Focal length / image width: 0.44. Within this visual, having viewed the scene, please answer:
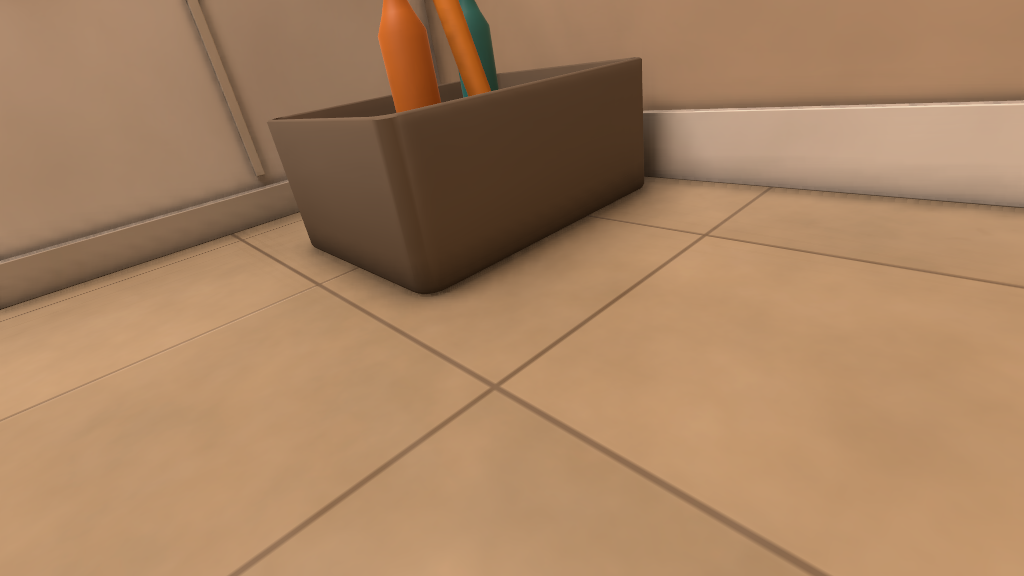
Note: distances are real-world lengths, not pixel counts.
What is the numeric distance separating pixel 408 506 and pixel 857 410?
26.4 centimetres

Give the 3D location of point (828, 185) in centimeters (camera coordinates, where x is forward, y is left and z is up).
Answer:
(57.9, -39.2, 12.7)

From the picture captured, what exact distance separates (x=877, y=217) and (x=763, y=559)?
1.466ft

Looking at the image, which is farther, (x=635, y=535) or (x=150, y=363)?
(x=150, y=363)

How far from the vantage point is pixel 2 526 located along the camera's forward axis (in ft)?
0.954

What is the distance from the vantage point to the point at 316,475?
290 millimetres

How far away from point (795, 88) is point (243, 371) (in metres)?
0.685

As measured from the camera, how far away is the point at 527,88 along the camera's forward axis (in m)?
0.503

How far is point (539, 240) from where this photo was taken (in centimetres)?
57.7

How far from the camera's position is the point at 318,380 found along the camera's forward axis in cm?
38.1

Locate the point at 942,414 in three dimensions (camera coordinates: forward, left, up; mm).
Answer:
(261, -240, -71)

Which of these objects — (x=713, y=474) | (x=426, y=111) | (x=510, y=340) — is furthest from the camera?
(x=426, y=111)

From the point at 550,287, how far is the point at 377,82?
717 millimetres

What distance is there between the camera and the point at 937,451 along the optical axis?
241 mm

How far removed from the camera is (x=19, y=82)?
62.4 cm

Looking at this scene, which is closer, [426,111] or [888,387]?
[888,387]

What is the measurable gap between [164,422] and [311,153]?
12.47 inches

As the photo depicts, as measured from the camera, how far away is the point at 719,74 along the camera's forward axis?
63.0 cm

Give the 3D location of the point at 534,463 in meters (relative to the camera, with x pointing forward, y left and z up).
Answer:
(0.273, -0.013, -0.102)

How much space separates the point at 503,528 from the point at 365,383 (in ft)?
0.581

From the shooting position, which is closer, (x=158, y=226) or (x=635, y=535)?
(x=635, y=535)

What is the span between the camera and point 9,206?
64.5cm

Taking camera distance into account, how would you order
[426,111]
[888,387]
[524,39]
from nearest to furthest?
[888,387] < [426,111] < [524,39]
